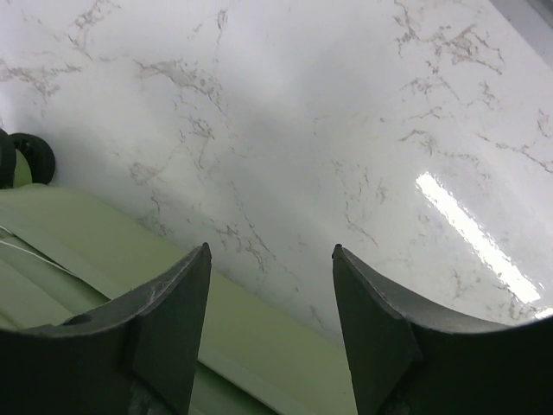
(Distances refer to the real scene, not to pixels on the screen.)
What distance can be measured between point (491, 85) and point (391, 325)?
0.17 metres

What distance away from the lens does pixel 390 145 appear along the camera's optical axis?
0.21 metres

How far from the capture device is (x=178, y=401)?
10.1 centimetres

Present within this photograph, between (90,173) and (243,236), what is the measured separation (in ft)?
0.48

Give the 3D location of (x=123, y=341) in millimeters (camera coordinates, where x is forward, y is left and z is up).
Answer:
(65, 30, -26)

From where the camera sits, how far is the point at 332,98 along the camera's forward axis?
0.21 meters

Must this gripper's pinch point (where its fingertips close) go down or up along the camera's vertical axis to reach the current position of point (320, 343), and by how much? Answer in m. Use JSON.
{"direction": "down", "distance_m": 0.076}

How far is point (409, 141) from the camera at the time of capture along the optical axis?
20.5 cm

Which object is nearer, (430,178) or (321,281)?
(430,178)

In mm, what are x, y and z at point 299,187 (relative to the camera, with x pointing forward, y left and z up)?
(232, -17, 14)

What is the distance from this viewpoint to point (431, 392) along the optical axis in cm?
6.1

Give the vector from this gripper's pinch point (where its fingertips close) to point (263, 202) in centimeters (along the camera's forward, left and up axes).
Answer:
(9.4, 0.6, 2.5)

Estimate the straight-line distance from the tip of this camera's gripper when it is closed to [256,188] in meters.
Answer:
0.10

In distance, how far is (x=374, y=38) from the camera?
19.9 cm

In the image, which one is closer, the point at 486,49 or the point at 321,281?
the point at 486,49

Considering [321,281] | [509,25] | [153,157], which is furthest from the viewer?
[153,157]

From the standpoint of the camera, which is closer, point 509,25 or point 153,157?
point 509,25

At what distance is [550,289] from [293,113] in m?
0.19

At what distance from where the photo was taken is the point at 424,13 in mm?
189

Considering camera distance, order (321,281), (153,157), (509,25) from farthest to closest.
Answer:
(153,157)
(321,281)
(509,25)

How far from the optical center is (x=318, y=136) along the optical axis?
221mm

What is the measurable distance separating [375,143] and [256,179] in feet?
0.28

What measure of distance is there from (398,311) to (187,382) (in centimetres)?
7.5

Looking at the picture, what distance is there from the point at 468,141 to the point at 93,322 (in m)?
0.21

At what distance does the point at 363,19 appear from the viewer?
0.653ft

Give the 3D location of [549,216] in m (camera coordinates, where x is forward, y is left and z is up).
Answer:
(0.191, -0.157, -0.005)

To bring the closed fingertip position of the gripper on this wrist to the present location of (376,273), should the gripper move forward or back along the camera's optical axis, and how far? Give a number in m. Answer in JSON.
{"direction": "back", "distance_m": 0.039}
